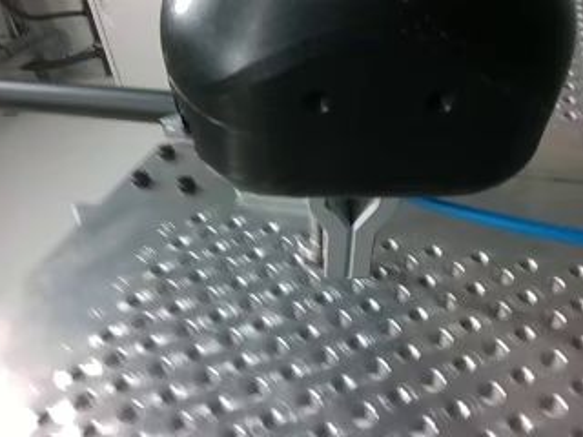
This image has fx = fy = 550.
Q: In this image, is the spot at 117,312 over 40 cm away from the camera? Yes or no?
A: No
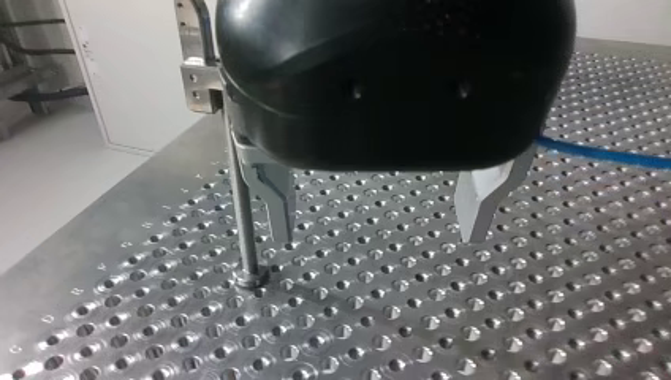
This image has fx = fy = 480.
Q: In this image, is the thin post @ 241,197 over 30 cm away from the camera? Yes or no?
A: No
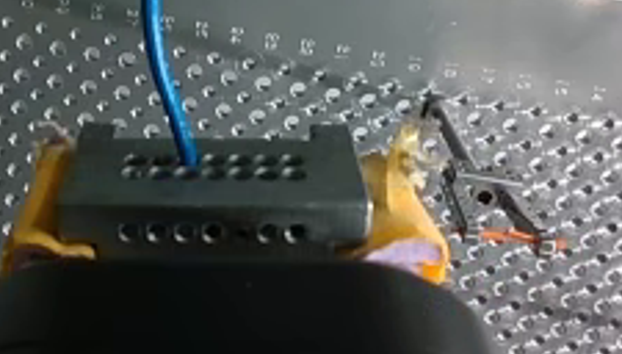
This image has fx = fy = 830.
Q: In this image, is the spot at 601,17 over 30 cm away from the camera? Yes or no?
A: Yes
